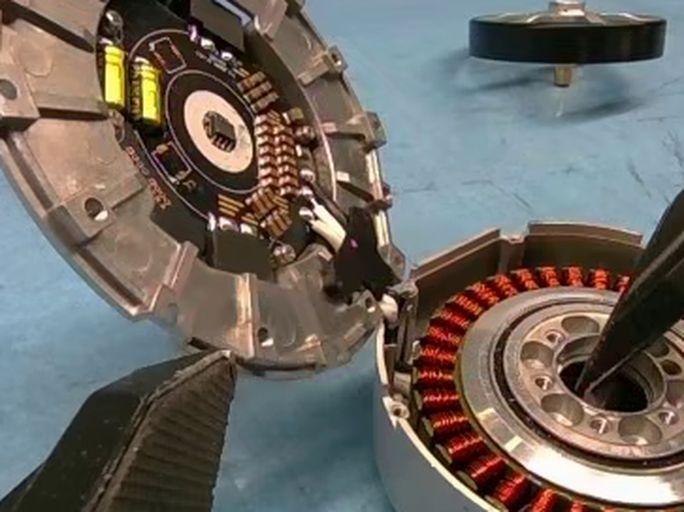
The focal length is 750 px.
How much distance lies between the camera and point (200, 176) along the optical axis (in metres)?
0.139

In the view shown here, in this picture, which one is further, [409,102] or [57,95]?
[409,102]

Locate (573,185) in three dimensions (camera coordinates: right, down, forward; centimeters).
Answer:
(8.6, -2.6, 27.4)

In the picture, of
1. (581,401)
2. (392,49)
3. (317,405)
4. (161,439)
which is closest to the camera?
(161,439)

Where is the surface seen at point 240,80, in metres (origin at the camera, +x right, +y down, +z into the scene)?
(-0.021, -0.036, 0.159)

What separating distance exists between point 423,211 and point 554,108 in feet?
0.354

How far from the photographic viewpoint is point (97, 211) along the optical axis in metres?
0.111

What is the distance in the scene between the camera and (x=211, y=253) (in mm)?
132

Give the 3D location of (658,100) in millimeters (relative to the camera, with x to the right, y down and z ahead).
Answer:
(148, -73, 340)

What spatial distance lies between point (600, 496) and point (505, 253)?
7.1 centimetres

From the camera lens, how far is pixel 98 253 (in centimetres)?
10.8

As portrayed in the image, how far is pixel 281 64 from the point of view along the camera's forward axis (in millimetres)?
165

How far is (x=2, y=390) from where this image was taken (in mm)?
177

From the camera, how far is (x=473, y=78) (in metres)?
0.346

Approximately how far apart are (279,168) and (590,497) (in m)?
0.089

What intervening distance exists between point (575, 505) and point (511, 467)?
1.3cm

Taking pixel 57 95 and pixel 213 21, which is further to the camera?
pixel 213 21

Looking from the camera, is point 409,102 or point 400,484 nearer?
point 400,484

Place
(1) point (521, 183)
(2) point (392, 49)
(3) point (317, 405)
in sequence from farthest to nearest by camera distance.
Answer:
(2) point (392, 49), (1) point (521, 183), (3) point (317, 405)

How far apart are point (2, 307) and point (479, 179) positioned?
16.2cm

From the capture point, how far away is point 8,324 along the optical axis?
0.641 ft

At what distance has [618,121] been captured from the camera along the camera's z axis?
32.0cm
